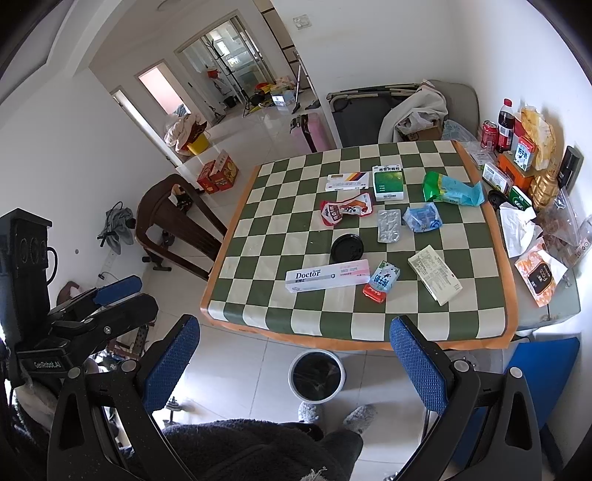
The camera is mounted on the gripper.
**Question:** How far does the point at (382, 321) lie from the point of view of this shot (m)?
**Answer:** 0.452 m

**Question:** How far does the point at (234, 363) lie from the point of view of this shot (m)?
**Answer:** 1.327 m

**Question:** How far does the point at (442, 273) lie from the point of view of this shot (m)?
**Answer:** 0.444 m

**Question:** How far does the point at (251, 363) lie from the point of view of this shot (m)?
**Answer:** 1.289 m

